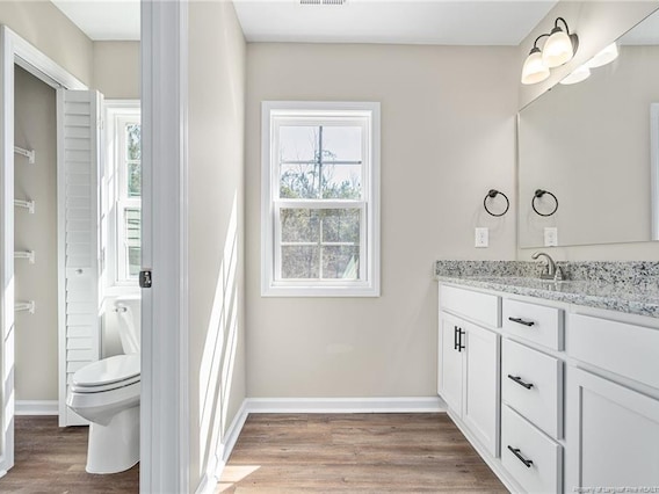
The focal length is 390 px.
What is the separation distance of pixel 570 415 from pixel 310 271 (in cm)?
168

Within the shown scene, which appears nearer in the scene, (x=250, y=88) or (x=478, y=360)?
(x=478, y=360)

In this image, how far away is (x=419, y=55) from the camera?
8.53 ft

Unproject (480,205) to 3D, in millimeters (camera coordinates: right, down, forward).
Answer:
(1002, -272, 2609)

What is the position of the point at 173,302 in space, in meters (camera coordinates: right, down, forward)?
(-0.54, 0.19, 1.35)

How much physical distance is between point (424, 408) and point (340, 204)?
1.45m

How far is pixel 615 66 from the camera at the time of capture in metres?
1.80

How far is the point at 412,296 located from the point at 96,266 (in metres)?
1.95

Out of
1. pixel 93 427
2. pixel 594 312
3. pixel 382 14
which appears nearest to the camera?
pixel 594 312

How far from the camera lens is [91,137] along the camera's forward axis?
2.33 m

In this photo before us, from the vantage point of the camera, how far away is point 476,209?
8.56 feet

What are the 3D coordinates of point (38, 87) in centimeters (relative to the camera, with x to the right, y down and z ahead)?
(-183, -100, 245)

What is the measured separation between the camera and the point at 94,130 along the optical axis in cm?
233

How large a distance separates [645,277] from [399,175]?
1.41 meters

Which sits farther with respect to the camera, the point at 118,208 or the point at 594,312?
the point at 118,208

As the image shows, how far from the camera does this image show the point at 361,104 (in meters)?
2.57

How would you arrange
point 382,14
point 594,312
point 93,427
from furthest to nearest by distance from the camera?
point 382,14
point 93,427
point 594,312

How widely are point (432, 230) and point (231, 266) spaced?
131cm

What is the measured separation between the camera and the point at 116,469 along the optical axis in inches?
73.4

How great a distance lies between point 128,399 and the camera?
183cm

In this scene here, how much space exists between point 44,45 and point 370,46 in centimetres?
191

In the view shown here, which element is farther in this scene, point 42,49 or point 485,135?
point 485,135

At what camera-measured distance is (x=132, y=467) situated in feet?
6.24
